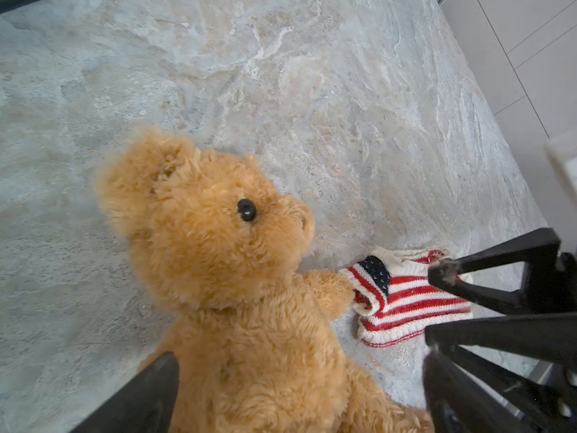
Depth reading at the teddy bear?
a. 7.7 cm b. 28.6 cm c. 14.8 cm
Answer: c.
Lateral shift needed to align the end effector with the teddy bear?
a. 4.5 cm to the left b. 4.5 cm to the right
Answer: a.
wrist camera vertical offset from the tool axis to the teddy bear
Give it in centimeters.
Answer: 1.1 cm up
